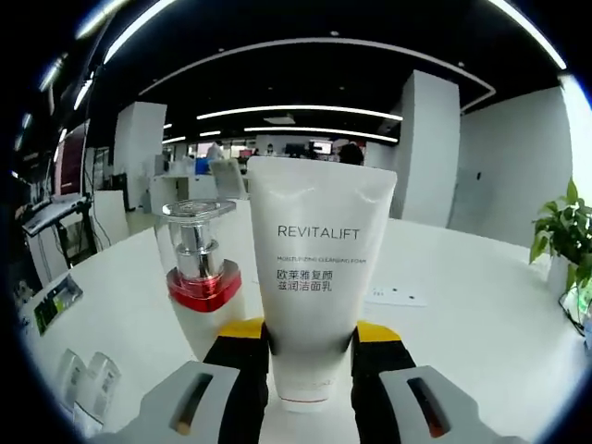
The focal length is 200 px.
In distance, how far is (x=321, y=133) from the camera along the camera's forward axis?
4.688 meters

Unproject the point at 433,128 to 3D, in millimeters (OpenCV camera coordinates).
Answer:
(1608, -1345, 1890)

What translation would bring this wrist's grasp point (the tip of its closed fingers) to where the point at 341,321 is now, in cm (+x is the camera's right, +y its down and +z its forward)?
(0.4, -1.4, -4.5)

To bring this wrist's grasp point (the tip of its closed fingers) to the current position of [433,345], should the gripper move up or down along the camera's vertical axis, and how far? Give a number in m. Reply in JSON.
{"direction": "down", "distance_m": 0.092}

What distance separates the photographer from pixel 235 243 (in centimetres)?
43.9

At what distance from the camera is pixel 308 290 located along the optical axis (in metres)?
0.076

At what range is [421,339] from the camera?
0.655 ft

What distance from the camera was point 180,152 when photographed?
4460 mm

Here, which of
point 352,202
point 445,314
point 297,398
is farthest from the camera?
point 445,314

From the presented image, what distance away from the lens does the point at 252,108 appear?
163.17 inches

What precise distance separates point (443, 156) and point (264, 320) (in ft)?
9.103

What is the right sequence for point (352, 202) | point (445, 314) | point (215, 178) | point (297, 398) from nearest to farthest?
1. point (352, 202)
2. point (297, 398)
3. point (445, 314)
4. point (215, 178)

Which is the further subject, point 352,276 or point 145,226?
point 145,226

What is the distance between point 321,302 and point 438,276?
40.6 cm

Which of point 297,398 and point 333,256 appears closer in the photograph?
point 333,256

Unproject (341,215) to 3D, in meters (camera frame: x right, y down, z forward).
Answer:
(0.012, -0.006, 0.070)

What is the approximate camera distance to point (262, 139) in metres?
4.753

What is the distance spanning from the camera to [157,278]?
0.861 ft

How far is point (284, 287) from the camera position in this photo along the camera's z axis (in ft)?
0.247

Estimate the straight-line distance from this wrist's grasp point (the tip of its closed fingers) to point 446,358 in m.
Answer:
0.192

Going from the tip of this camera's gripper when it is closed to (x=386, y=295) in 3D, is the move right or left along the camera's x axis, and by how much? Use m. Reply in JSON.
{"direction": "right", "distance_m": 0.117}

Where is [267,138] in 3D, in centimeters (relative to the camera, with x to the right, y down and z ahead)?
(-109.2, -251.1, 473.4)

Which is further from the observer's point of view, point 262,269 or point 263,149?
point 263,149

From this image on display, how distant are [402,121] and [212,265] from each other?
10.547ft

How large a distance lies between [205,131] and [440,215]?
6.068 meters

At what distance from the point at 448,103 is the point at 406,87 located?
2.327ft

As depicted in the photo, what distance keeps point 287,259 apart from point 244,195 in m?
1.736
